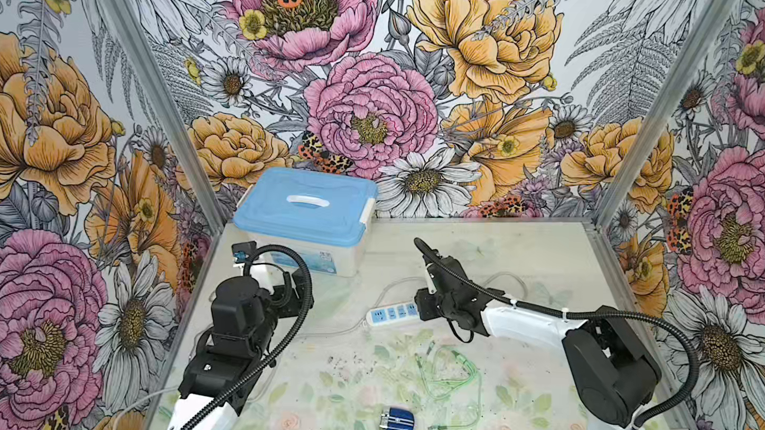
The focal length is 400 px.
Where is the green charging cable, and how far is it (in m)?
(479, 375), 0.927 m
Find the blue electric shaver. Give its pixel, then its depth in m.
(399, 422), 0.824 m
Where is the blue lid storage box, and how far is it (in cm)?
(320, 216), 101.0 cm
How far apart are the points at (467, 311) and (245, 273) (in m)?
0.377
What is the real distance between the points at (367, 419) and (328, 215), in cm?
48.8
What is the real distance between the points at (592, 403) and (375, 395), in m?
0.489
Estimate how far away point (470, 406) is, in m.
0.881
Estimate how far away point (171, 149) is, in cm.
102.1
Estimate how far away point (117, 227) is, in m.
0.818
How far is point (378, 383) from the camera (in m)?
0.902
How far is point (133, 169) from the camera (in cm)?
87.2
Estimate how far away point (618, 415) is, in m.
0.495
